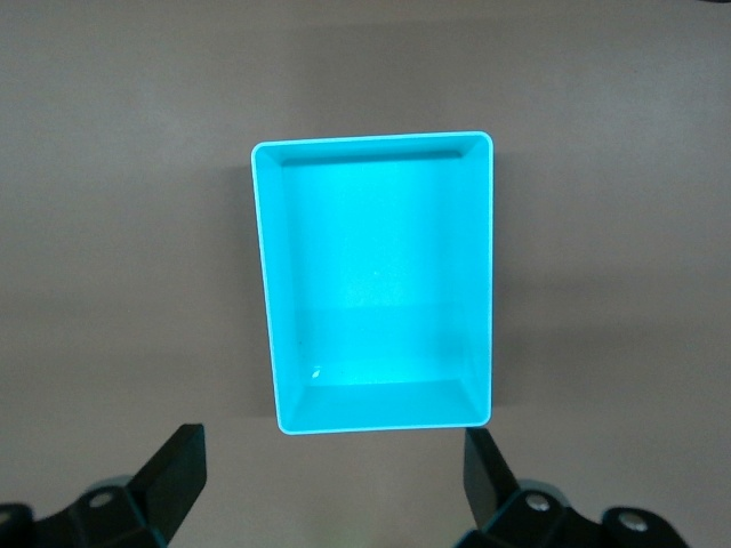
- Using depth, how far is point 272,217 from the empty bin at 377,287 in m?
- roughly 0.161 m
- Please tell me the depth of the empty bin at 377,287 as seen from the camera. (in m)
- roughly 0.564 m
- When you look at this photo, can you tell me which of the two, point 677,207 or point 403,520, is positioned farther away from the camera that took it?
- point 403,520
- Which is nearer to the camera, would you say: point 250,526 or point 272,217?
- point 272,217
